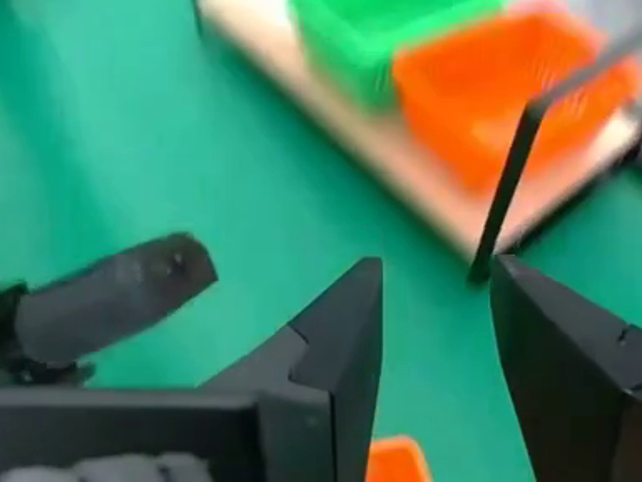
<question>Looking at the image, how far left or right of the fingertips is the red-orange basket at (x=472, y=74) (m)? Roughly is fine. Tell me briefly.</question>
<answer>0.06 m to the right, roughly.</answer>
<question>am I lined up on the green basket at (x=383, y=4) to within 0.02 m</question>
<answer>No</answer>
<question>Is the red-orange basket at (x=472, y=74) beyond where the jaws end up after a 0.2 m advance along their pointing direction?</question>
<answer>Yes</answer>
